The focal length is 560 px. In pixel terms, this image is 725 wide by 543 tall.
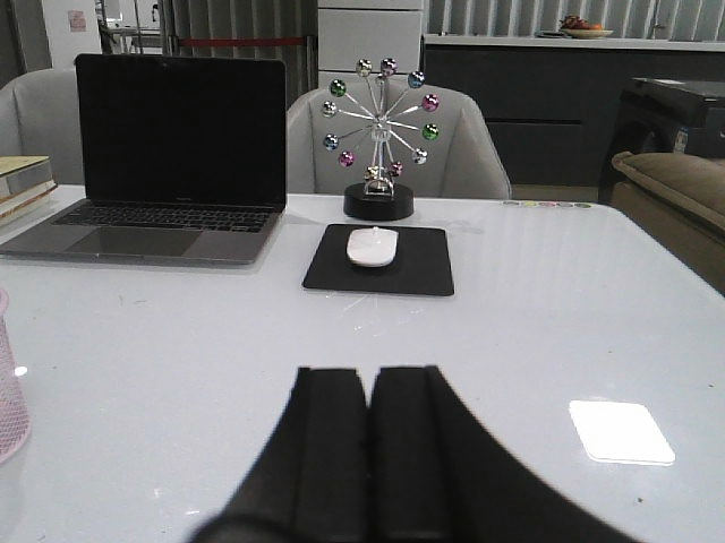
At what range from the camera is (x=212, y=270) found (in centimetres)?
62.4

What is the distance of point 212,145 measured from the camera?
0.798m

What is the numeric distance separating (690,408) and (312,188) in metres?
0.719

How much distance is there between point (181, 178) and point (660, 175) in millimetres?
1171

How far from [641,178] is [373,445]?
1.575 meters

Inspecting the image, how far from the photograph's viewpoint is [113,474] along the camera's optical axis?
348mm

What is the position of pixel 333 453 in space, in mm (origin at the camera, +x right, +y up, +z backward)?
(-4, -30, -88)

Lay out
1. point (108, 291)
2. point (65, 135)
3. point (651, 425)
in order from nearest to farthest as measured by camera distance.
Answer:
point (651, 425) < point (108, 291) < point (65, 135)

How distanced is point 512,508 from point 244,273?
0.566m

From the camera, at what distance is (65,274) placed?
1.996ft

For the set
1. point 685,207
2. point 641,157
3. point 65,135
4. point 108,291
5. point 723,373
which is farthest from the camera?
point 641,157

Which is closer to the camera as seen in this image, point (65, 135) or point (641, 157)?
point (65, 135)

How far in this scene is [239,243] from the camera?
2.216 feet

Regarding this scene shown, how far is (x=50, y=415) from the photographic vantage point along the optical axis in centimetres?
39.7

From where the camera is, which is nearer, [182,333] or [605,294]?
[182,333]

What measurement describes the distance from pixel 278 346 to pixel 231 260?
0.180 m

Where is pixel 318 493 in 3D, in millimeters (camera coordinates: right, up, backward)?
(-6, -33, -78)

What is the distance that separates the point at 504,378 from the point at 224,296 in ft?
0.939

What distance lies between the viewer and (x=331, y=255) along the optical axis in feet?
2.182

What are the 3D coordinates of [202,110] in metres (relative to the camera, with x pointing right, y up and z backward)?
(-0.220, 0.208, -0.787)

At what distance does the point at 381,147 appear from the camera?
78.3 centimetres

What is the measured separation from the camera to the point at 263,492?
0.258ft

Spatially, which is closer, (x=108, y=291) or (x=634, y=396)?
(x=634, y=396)
